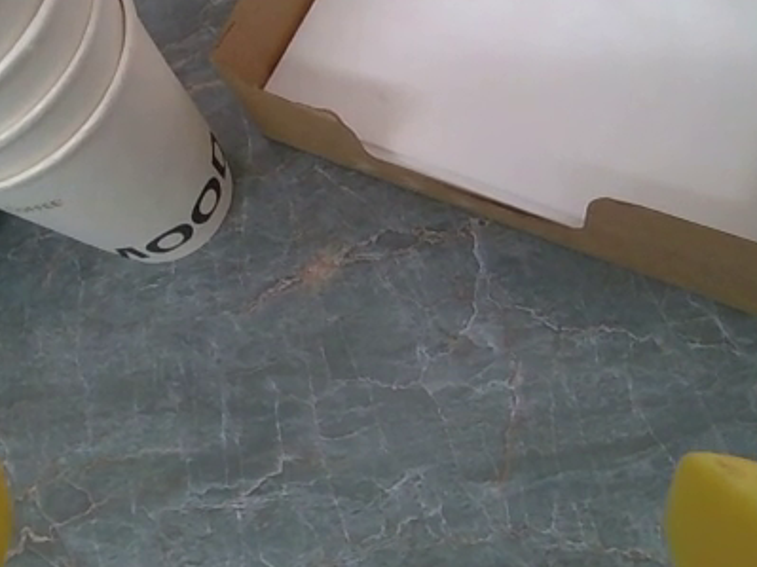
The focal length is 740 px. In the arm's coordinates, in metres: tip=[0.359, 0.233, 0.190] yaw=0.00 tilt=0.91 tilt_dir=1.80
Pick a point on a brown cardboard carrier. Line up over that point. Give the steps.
Brown cardboard carrier: pixel (750, 275)
Going straight down, the gripper lands at: (480, 518)
Offset right in the picture ≈ 0.088 m
Offset up in the picture ≈ 0.064 m
Picture right, in the arm's axes = (cos(yaw), sin(yaw)) = (cos(0.00), sin(0.00)) = (1.000, 0.000)
Picture up, in the arm's axes = (-sin(yaw), cos(yaw)) = (0.000, 1.000)
Move = offset right × picture right + offset up × picture up = 0.088 × (1.000, 0.000) + 0.064 × (0.000, 1.000) = (0.088, 0.064) m
Target = tip + move = (0.359, 0.233) + (0.088, 0.064) = (0.447, 0.297) m
Length of the move = √(0.088² + 0.064²) = 0.109 m
Lined up before the move (within 0.02 m)? 0.109 ≥ 0.02, so no
